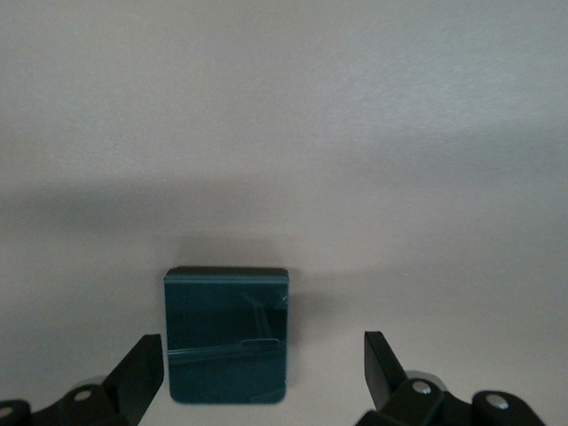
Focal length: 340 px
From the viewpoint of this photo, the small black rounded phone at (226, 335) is 19.5 cm away.
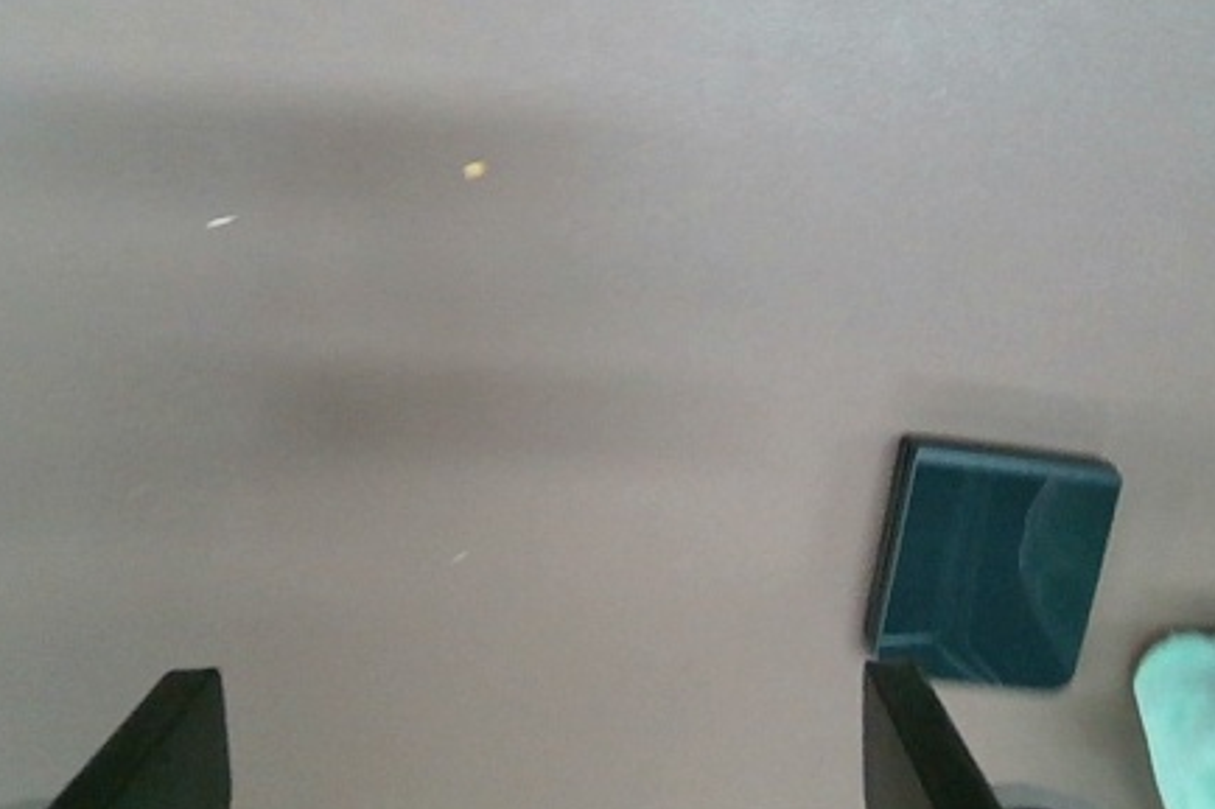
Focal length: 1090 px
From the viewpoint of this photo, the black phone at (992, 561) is 36.5 cm away.
